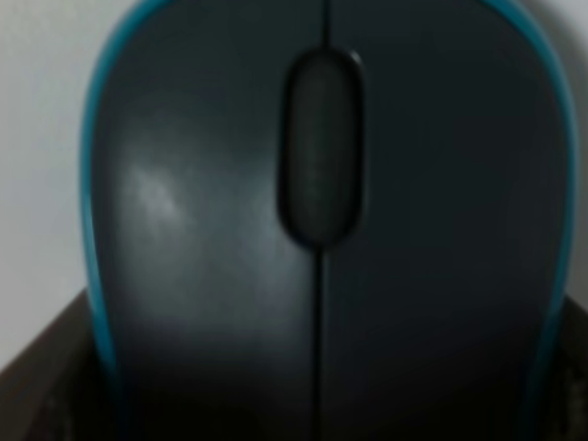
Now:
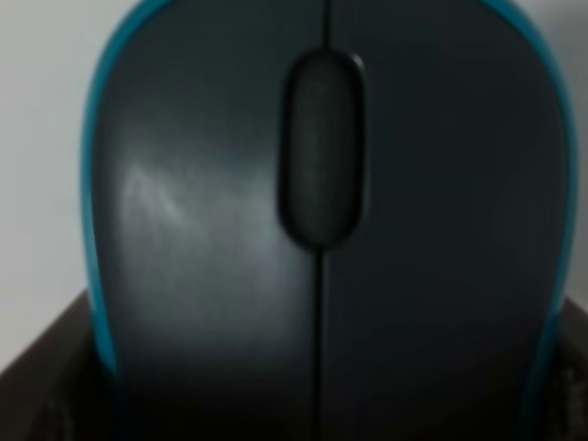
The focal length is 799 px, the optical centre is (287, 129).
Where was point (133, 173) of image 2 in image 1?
moved
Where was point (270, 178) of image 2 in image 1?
moved
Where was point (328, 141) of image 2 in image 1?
moved
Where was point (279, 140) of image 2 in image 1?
moved
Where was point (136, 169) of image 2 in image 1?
moved
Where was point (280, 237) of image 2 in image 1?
moved
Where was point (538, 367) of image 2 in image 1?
on the gripper
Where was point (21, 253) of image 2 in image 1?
out of view
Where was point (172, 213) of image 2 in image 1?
moved
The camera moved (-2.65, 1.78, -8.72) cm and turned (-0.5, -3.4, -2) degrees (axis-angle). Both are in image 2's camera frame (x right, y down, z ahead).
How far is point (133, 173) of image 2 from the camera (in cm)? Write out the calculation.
Match in image 1: it moved, so can't triangulate
Depth by eye ~ 8.8 cm
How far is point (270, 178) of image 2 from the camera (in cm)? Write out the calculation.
Match in image 1: it moved, so can't triangulate
Depth by eye ~ 8.7 cm
